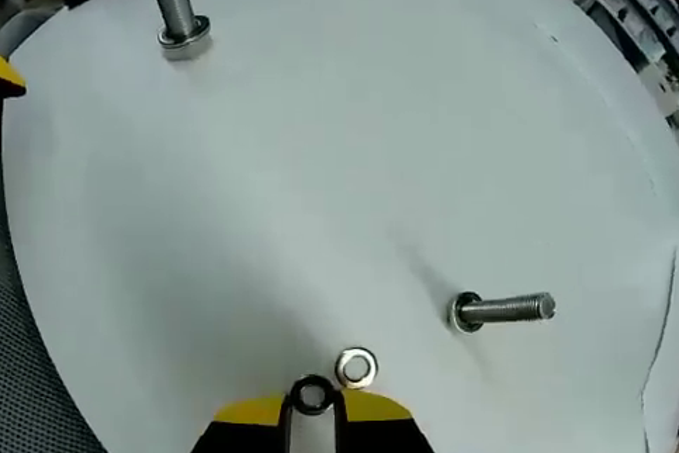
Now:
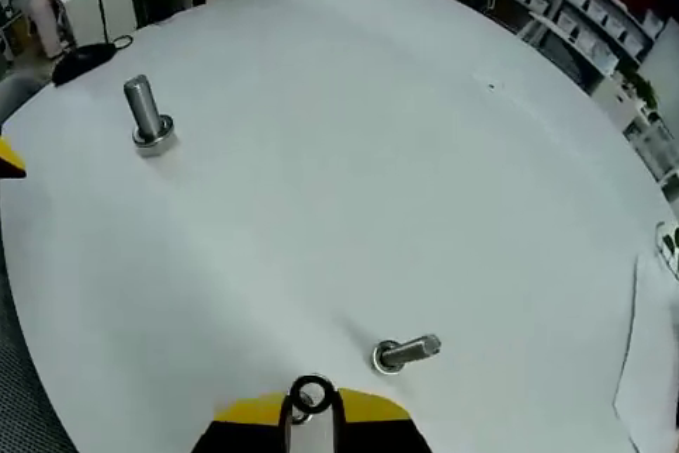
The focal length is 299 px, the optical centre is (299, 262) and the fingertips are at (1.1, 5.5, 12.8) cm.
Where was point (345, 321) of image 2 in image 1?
[420, 264]
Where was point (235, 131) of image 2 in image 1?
[284, 36]
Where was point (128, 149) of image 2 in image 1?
[153, 53]
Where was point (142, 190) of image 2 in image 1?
[167, 100]
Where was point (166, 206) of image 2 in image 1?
[195, 118]
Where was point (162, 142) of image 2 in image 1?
[194, 44]
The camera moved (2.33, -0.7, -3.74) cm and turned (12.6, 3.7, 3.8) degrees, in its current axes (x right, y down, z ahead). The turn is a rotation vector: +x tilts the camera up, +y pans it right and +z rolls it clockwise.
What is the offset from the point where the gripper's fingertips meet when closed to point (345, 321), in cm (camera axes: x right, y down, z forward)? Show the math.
Match in image 1: (420, 264)
Lens distortion: too large to triangulate
Depth: about 17.3 cm
Right of the camera = (x - centre x) * depth / focal length = (345 - 299) * 17.3 / 299 = 2.7 cm
Down from the camera = (y - centre y) * depth / focal length = (321 - 262) * 17.3 / 299 = 3.4 cm
Offset = (right, down, depth) - fingertips = (2.7, 3.4, 17.3) - (1.1, 5.5, 12.8) = (1.6, -2.1, 4.5) cm
Would closing now pinch that exact spot? no
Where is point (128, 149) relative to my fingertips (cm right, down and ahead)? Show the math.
Match in image 1: (153, 53)
Lens distortion: too large to triangulate
Depth: about 22.1 cm
Right of the camera: about -15.2 cm
Down from the camera: about -10.0 cm
Offset = (right, down, depth) - fingertips = (-15.2, -10.0, 22.1) - (1.1, 5.5, 12.8) = (-16.3, -15.5, 9.3) cm
Would closing now pinch that exact spot? no
